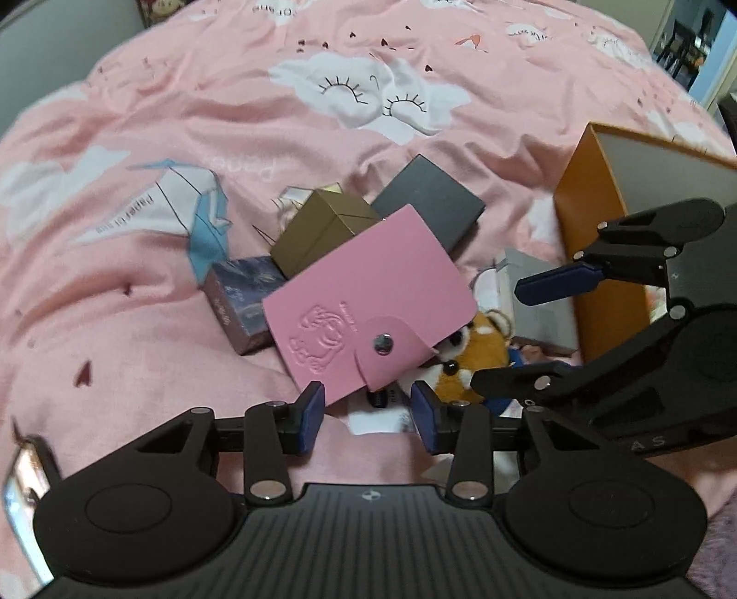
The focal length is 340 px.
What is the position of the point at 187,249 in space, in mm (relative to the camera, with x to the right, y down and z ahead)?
(-123, -39, 206)

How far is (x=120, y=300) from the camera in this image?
157 millimetres

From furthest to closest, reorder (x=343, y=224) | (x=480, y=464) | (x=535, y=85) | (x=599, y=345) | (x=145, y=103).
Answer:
(x=535, y=85), (x=145, y=103), (x=599, y=345), (x=343, y=224), (x=480, y=464)

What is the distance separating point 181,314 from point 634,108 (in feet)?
2.02

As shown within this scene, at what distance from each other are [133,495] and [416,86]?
0.47 metres

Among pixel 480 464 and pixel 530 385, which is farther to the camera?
pixel 530 385

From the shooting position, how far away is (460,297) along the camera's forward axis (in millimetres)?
168

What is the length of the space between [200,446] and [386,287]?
0.12 m

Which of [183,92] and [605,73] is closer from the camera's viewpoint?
[183,92]

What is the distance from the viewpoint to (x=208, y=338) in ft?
0.60

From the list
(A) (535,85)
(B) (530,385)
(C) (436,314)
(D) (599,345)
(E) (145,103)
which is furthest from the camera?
(A) (535,85)

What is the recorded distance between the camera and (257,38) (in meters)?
0.41

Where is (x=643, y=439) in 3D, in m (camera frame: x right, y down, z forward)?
(0.087, 0.042, 0.078)

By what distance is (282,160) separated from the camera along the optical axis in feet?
0.95

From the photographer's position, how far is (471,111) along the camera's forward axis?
338 millimetres

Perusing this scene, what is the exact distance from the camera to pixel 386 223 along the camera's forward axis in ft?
0.61

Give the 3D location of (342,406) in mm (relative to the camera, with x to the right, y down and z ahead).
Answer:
(-16, 58, 197)

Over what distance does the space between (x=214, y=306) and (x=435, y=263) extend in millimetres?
136

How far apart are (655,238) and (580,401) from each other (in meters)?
0.10

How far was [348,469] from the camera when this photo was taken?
130 mm

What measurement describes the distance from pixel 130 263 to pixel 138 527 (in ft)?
0.58

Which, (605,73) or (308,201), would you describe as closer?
(308,201)

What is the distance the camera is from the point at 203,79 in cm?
35.0
